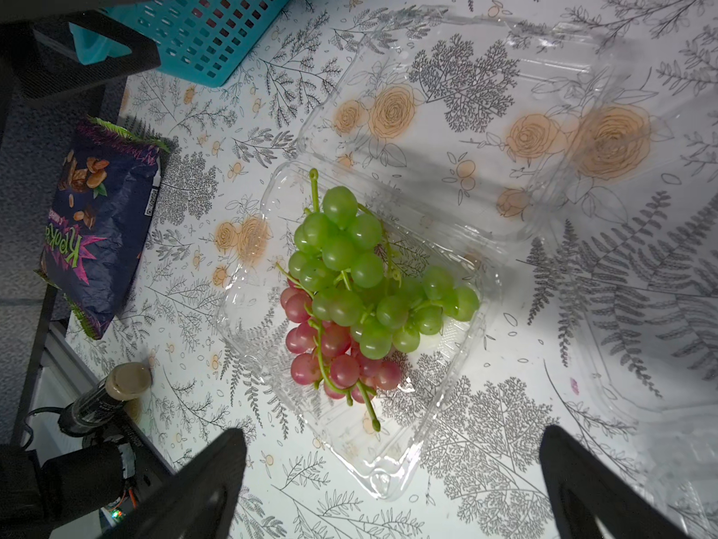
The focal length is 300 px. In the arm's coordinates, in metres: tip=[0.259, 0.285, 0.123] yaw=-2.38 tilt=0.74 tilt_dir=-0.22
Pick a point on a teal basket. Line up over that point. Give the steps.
Teal basket: at (203, 34)
Spot straight below the gripper: (469, 377)
Error right in the image ≈ -0.227 m
Error up in the image ≈ 0.279 m
Image right, in the arm's axes = (cos(yaw), sin(yaw)) = (cos(-2.38), sin(-2.38)) = (-0.724, -0.690)
Image up, in the arm's axes = (-sin(yaw), cos(yaw)) = (0.690, -0.724)
Move = error right × image right + error up × image up = -0.227 × (-0.724, -0.690) + 0.279 × (0.690, -0.724) = (0.357, -0.045) m
Target = tip + move = (0.259, 0.285) + (0.357, -0.045) = (0.616, 0.240) m
Length of the move = √(0.357² + (-0.045)²) = 0.360 m
Lined up to begin with (within 0.02 m)? 0.360 ≥ 0.02, so no
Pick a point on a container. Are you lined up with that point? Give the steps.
Container: at (446, 152)
Spot straight below the gripper: (469, 377)
Error right in the image ≈ -0.011 m
Error up in the image ≈ 0.143 m
Image right, in the arm's axes = (cos(yaw), sin(yaw)) = (cos(-2.38), sin(-2.38)) = (-0.724, -0.690)
Image up, in the arm's axes = (-sin(yaw), cos(yaw)) = (0.690, -0.724)
Move = error right × image right + error up × image up = -0.011 × (-0.724, -0.690) + 0.143 × (0.690, -0.724) = (0.107, -0.096) m
Target = tip + move = (0.259, 0.285) + (0.107, -0.096) = (0.366, 0.189) m
Length of the move = √(0.107² + (-0.096)²) = 0.144 m
Lined up (within 0.02 m)? 0.144 ≥ 0.02, so no
